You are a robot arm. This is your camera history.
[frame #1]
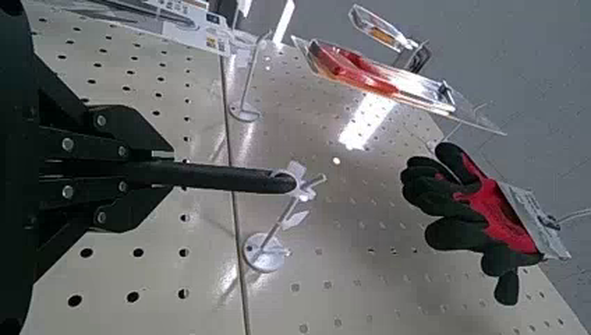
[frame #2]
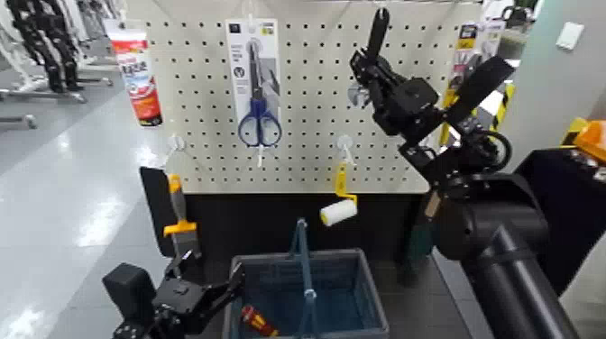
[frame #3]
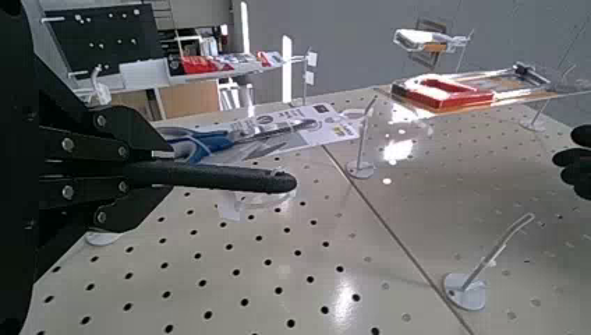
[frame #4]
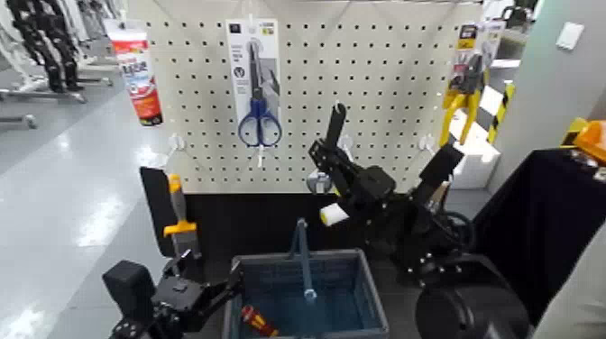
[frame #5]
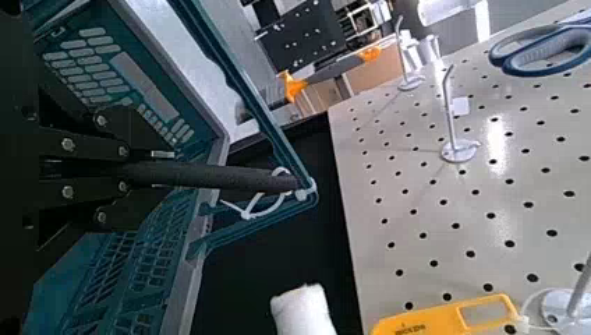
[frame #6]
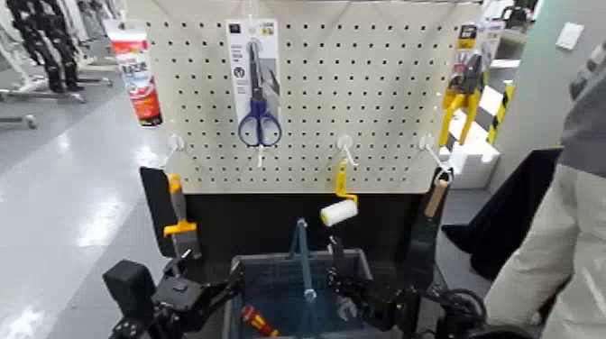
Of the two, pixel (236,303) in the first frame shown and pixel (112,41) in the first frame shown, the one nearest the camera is pixel (236,303) in the first frame shown.
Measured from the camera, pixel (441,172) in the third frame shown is thirty-eight centimetres away.
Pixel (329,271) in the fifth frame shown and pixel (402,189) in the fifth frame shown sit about eleven centimetres from each other.
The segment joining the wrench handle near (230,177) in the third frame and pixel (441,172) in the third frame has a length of thirty-four centimetres.
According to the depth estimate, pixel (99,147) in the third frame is ten centimetres from the camera.
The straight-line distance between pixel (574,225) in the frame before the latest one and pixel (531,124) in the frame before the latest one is twelve centimetres.
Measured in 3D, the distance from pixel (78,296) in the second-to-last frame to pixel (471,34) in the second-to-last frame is four hundred eighty-five centimetres.
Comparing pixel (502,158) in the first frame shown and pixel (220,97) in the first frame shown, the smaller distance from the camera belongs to pixel (220,97) in the first frame shown.
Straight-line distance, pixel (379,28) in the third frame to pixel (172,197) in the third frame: two hundred thirty-four centimetres.
